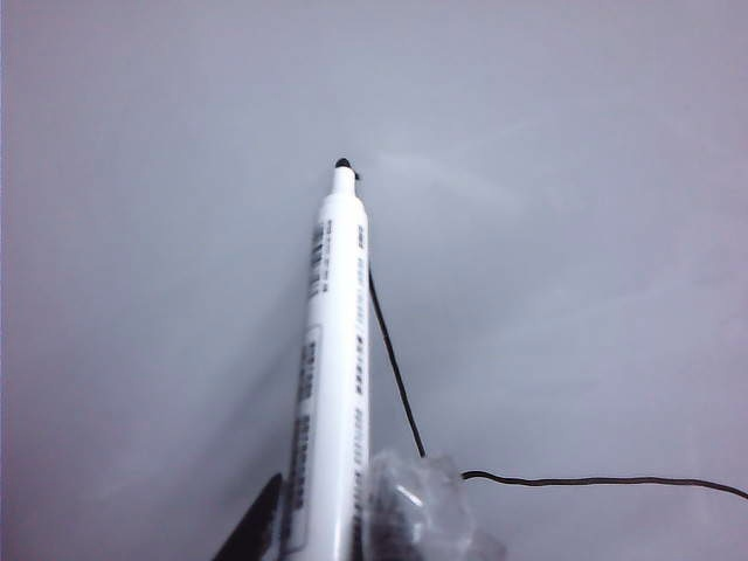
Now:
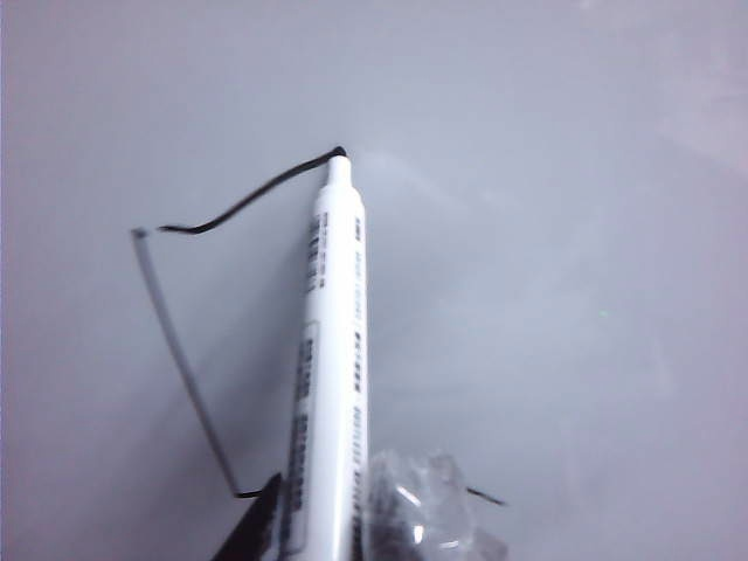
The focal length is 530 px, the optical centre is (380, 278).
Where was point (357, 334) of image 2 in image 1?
moved
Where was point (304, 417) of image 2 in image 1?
on the gripper
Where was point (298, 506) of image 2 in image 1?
on the gripper
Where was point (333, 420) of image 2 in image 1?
moved
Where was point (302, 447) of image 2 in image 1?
on the gripper
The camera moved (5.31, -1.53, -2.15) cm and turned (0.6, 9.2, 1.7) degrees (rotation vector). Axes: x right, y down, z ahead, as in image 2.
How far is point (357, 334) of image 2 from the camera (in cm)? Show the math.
Same point in image 1: it moved, so can't triangulate
Depth by eye ≈ 11.5 cm
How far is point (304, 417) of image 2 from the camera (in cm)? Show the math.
Same point in image 1: it moves with the camera, so can't triangulate
Depth by eye ≈ 10.0 cm
